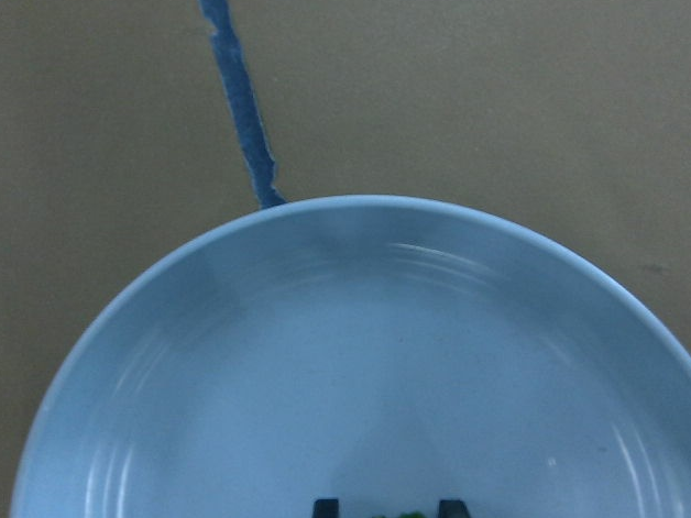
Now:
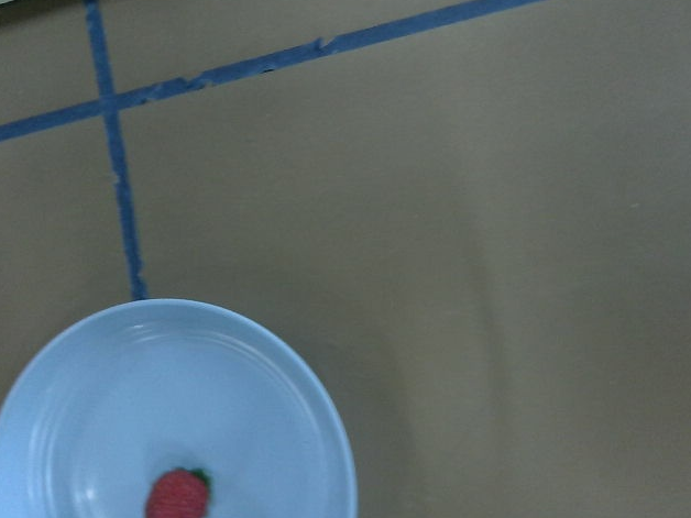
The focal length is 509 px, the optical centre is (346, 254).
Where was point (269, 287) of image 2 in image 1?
[513, 178]
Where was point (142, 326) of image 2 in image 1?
[301, 266]
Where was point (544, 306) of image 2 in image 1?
out of view
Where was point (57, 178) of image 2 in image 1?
[110, 42]
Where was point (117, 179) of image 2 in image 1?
[214, 30]
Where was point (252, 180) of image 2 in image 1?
out of view
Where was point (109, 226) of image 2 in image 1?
[209, 109]
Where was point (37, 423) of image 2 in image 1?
[121, 468]
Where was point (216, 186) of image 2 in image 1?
[393, 17]
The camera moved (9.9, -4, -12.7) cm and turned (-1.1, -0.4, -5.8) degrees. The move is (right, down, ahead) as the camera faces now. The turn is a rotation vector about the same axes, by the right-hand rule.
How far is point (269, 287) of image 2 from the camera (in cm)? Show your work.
Match in image 1: (513, 178)
Lens distortion: small
Corrected for the turn = (513, 178) rotated by (1.1, 0.4, 5.8) degrees = (525, 185)
Shift in x = 525 - 269 = 256 px
Pixels from centre = 525 - 346 = 179 px
Depth = (focal length * move right - pixels from centre * move ahead) / shift = (509 * 9.9 - 179 * (-12.7)) / 256 = (5039.1 - (-2273.3)) / 256 = 7312.4 / 256 = 28.6 cm
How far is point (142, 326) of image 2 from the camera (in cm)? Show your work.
Match in image 1: (301, 266)
Lens distortion: small
Corrected for the turn = (301, 266) rotated by (1.1, 0.4, 5.8) degrees = (304, 252)
Shift in x = 304 - 142 = 162 px
Pixels from centre = 304 - 346 = -42 px
Depth = (focal length * move right - pixels from centre * move ahead) / shift = (509 * 9.9 - (-42) * (-12.7)) / 162 = (5039.1 - 533.4) / 162 = 4505.7 / 162 = 27.8 cm
